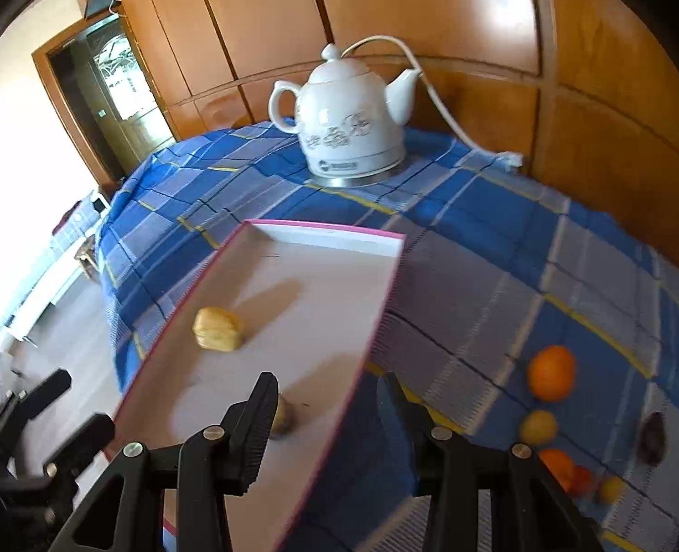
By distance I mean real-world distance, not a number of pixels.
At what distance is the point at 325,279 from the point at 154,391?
20.0 centimetres

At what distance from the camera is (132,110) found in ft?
8.734

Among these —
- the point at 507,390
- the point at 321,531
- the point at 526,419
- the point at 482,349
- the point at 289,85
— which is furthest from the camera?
the point at 289,85

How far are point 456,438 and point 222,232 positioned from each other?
363mm

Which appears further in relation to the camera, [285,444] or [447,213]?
[447,213]

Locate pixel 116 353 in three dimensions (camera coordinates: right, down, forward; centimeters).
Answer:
(-27.4, 8.8, 25.5)

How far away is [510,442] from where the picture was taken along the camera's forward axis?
143mm

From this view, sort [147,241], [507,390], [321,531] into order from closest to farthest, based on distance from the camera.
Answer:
1. [321,531]
2. [507,390]
3. [147,241]

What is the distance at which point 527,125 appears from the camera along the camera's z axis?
0.303 m

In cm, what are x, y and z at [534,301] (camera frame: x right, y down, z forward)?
(17.9, 1.9, 21.2)

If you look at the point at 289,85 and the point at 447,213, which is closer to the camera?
the point at 447,213

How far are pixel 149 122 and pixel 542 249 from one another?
466.7 cm

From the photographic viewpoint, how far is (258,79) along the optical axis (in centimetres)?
59.2

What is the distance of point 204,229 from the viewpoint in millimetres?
349

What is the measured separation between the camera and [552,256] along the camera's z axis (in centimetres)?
23.9

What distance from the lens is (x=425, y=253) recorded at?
0.868 feet

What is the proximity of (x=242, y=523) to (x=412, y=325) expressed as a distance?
0.664ft

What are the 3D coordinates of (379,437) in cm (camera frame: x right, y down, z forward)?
(2.8, 10.7, 16.4)

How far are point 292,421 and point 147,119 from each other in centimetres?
462.2

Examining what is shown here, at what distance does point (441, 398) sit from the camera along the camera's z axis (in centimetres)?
17.6

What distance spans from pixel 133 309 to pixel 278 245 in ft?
0.669

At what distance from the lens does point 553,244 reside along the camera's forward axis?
249mm

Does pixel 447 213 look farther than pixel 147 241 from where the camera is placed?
No
